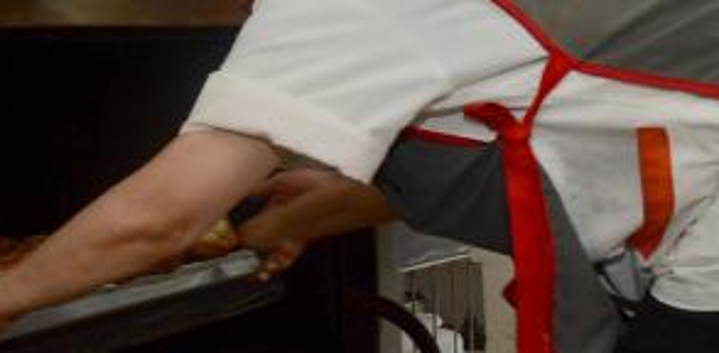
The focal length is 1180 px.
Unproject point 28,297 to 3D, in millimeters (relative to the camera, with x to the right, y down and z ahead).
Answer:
(-283, 104, 993)

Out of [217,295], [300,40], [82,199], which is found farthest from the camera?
[82,199]

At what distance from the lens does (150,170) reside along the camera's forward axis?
96cm

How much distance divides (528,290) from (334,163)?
236 mm

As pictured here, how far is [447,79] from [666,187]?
0.22 metres

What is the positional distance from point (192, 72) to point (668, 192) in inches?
35.4

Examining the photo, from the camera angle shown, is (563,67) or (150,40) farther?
(150,40)

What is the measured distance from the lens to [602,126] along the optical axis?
1.07 metres

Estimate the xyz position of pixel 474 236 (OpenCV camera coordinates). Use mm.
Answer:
(107, 56, 1137)

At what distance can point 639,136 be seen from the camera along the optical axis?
107 cm

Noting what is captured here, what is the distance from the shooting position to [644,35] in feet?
3.46

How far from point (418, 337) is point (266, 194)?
0.40m

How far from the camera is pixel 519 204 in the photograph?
42.4 inches

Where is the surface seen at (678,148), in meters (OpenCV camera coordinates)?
(0.28, -0.03, 1.07)

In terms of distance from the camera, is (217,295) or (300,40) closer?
(300,40)

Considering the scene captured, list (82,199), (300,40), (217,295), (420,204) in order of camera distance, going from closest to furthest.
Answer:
1. (300,40)
2. (420,204)
3. (217,295)
4. (82,199)

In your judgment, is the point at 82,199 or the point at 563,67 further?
the point at 82,199

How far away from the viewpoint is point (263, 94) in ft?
3.14

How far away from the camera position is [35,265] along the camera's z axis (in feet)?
3.22

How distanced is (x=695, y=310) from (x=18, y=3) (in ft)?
2.27

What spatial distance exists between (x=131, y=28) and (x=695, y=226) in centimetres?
65

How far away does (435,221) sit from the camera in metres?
1.15

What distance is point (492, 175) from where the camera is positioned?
42.9 inches
